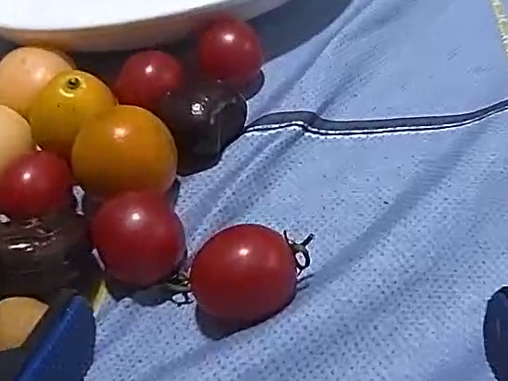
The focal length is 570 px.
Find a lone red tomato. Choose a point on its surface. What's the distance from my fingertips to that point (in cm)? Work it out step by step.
Where the fingertips would meet: pixel (296, 300), depth: about 12.9 cm
Lone red tomato: pixel (244, 275), depth: about 15.9 cm
Ahead = object depth - fingertip depth = 15.9 - 12.9 = 3.0 cm
Right of the fingertips: about -1.5 cm
Down from the fingertips: about 0.1 cm
Total distance = sqrt(ahead^2 + right^2 + down^2) = sqrt(3.0^2 + (-1.5)^2 + 0.1^2) = 3.4 cm
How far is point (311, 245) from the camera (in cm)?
18.6
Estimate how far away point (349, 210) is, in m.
0.197
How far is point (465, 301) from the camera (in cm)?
16.4
